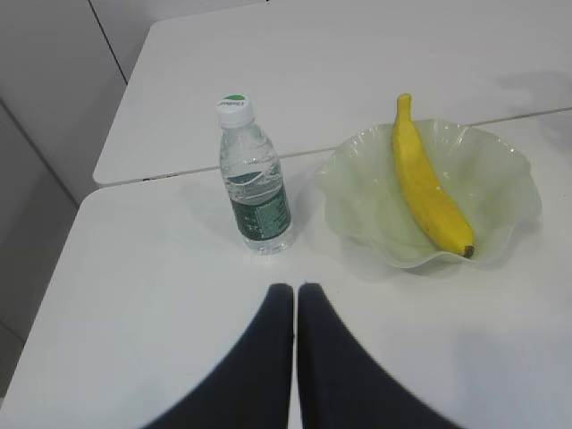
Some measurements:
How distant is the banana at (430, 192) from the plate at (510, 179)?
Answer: about 3.1 in
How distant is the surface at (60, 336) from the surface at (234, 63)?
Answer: about 22.6 in
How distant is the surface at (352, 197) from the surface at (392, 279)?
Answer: about 4.2 in
